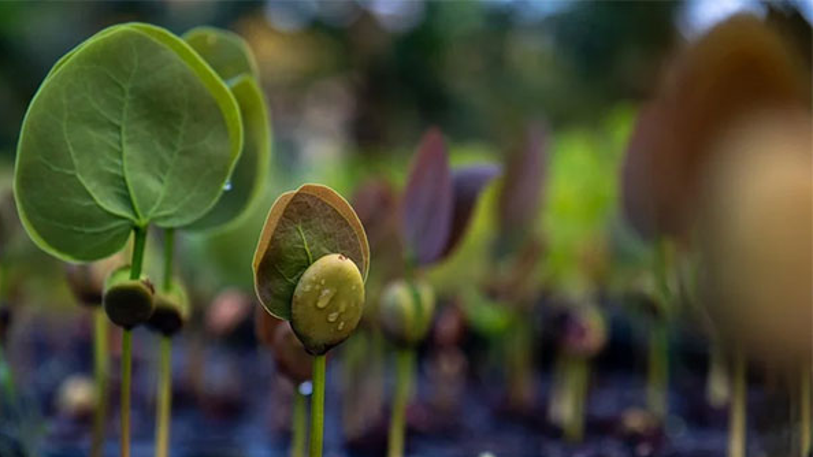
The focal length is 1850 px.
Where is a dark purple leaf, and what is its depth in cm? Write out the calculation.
Position in the image: (429, 200)
Endpoints: (423, 264), (433, 129)
Size in pixels = √((433 - 423)² + (264 - 129)²) = 135 px
True size ≈ 6.1 cm
Distance = focal length × true size / size in pixels = 1850 × 6.1 / 135 = 83.6 cm
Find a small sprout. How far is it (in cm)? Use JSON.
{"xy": [312, 292], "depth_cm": 61.7}
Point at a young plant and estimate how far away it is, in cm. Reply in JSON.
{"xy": [122, 163], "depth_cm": 67.3}
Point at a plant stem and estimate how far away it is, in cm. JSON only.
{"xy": [126, 387], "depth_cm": 68.1}
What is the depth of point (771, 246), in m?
0.53
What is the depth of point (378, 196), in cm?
98.7
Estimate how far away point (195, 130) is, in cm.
67.2
